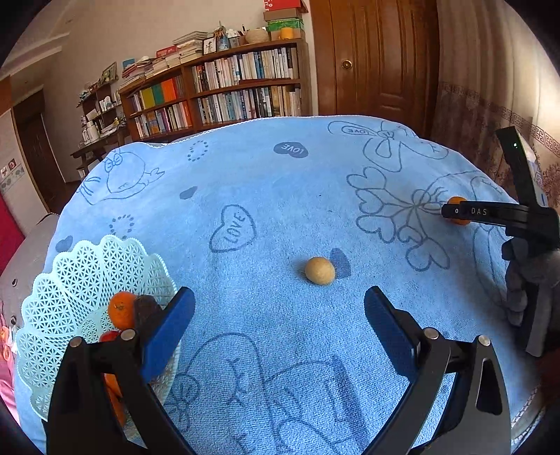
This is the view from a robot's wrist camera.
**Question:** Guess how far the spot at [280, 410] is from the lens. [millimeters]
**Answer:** The camera is 112 mm from the spot at [280, 410].

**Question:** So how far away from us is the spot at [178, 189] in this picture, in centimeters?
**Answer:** 33.6 cm from the camera.

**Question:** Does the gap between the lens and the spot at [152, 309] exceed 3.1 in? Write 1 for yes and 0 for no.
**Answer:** 1

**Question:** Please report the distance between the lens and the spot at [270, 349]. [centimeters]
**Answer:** It's 15.2 cm away.

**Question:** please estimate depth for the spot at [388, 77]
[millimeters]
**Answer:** Somewhere near 1000 mm.

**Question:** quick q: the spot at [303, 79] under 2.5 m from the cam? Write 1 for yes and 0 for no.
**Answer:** 1

